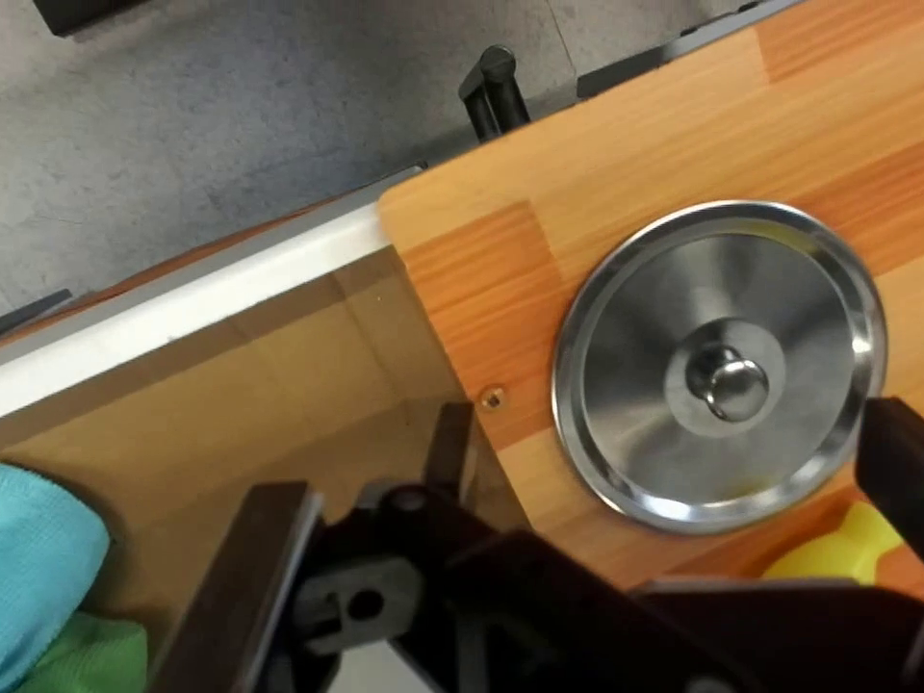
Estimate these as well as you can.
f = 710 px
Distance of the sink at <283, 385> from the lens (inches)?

11.1

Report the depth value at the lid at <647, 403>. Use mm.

200

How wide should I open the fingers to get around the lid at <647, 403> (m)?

0.101

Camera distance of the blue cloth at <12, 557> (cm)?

25.0

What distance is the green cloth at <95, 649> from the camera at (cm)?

26.8

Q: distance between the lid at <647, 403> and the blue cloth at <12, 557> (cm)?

23.1

